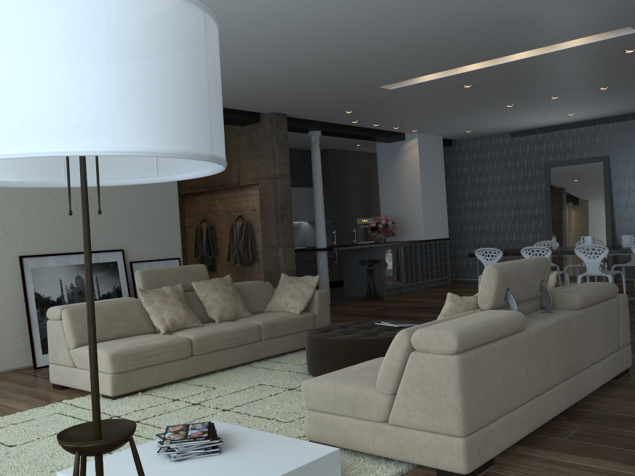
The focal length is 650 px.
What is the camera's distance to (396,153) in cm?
1265

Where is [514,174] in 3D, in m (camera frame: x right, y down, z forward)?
(3.98, -1.29, 12.96)

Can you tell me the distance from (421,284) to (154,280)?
287 inches

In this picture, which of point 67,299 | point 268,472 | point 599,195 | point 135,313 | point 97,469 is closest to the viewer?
point 97,469

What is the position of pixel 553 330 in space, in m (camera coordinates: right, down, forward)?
(1.37, 0.53, 3.74)

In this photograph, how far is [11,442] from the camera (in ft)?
13.0

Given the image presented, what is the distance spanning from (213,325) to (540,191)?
8.71m

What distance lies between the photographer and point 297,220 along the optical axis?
1361cm

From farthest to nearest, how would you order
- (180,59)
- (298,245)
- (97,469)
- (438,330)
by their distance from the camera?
(298,245)
(438,330)
(97,469)
(180,59)

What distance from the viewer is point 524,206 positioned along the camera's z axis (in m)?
12.9

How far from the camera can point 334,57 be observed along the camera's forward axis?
664 centimetres

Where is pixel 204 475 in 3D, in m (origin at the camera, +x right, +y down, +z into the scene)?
(-0.48, 1.00, 2.76)

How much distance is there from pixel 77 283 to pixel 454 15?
4699 millimetres

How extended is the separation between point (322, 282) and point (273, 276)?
4.62ft

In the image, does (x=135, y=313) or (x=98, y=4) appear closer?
(x=98, y=4)

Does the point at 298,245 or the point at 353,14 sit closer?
the point at 353,14

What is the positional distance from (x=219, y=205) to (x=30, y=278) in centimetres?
418

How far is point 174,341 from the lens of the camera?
5.33m

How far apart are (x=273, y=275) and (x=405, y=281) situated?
10.6 feet

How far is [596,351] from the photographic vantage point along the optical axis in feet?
14.0

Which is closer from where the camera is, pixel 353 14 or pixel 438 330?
pixel 438 330

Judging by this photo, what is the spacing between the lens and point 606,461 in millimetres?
3119

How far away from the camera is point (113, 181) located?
1.92m
